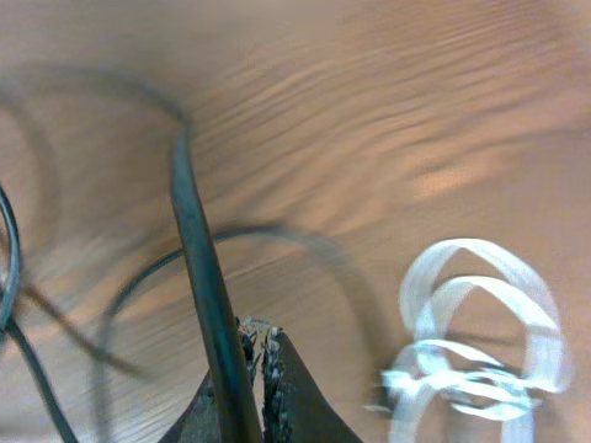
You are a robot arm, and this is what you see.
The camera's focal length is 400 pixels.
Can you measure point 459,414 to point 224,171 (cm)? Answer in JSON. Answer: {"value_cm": 22.0}
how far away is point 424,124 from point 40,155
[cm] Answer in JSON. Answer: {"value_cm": 27.0}
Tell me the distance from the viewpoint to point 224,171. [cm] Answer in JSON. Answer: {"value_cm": 25.5}
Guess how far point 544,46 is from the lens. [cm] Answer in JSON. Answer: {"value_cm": 39.0}
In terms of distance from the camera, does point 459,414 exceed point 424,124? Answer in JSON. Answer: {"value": false}
